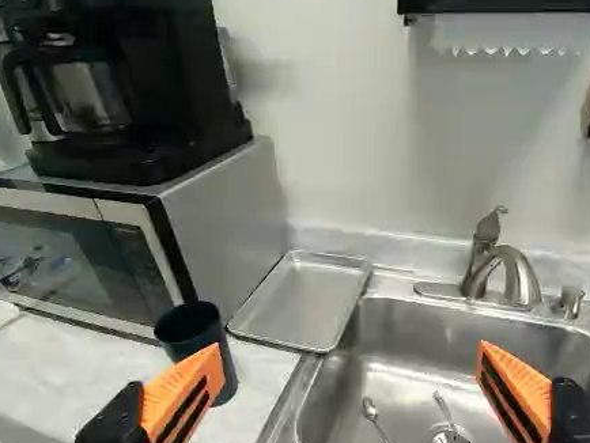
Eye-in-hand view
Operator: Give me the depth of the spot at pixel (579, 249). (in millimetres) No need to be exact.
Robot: 639 millimetres
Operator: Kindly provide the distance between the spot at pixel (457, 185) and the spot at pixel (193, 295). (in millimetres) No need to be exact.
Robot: 589 millimetres
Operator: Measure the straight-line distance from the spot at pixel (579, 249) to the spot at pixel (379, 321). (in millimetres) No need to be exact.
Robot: 485 millimetres
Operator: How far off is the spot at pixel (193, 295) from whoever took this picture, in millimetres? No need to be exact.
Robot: 569 millimetres
